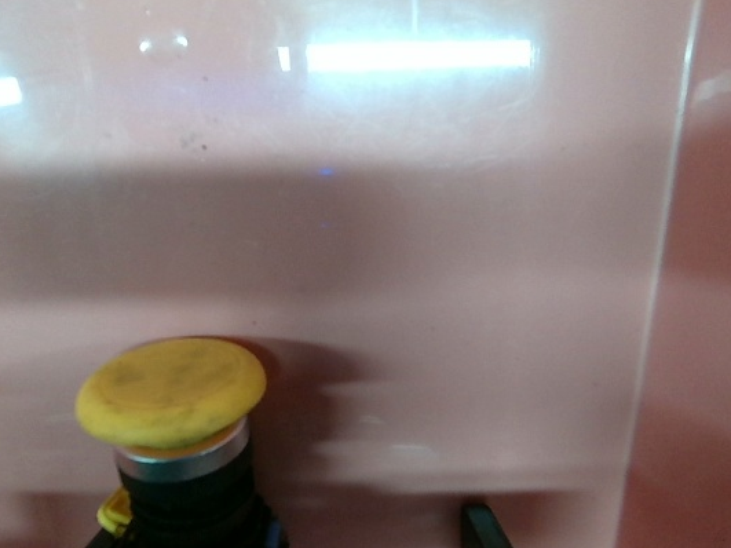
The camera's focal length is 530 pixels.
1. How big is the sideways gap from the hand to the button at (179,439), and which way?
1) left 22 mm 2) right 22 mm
1)
